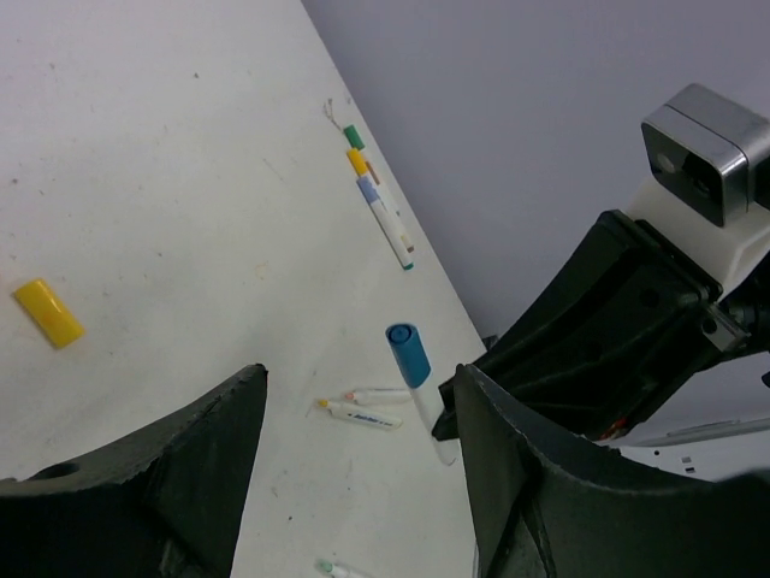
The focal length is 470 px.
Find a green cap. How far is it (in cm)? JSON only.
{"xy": [351, 133], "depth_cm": 54.8}
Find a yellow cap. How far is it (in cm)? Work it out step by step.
Position in the image: (52, 316)
Endpoints: (26, 284), (72, 341)
Size in pixels = √((72 - 26)² + (341 - 284)²) = 73 px
True size ≈ 3.0 cm
Depth = focal length × true size / size in pixels = 470 × 3.0 / 73 = 19.3 cm
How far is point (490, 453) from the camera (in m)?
0.102
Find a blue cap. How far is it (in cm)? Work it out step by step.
Position in the image: (404, 342)
Endpoints: (396, 360), (422, 349)
Size in pixels = √((422 - 396)² + (360 - 349)²) = 28 px
True size ≈ 1.1 cm
Depth = focal length × true size / size in pixels = 470 × 1.1 / 28 = 18.5 cm
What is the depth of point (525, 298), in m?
0.744
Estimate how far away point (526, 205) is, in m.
0.673
